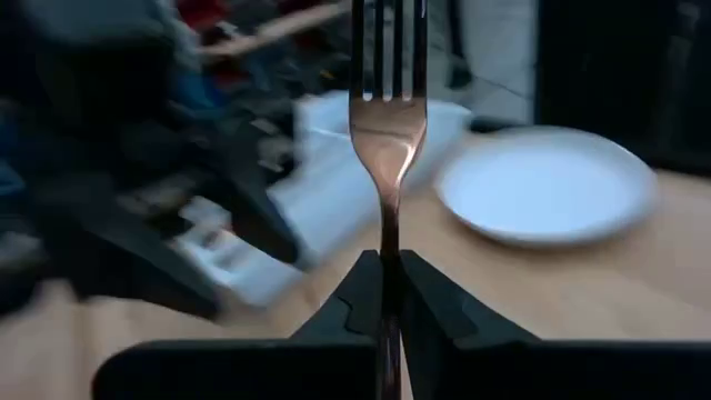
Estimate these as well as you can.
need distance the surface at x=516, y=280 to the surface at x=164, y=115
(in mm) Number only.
290
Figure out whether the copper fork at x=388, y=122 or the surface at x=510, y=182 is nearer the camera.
copper fork at x=388, y=122
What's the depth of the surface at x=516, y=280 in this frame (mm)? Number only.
310
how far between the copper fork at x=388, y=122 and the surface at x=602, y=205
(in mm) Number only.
332
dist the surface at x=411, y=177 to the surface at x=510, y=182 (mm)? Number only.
117
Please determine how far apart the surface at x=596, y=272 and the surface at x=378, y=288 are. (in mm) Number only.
294
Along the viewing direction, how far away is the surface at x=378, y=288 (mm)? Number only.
78
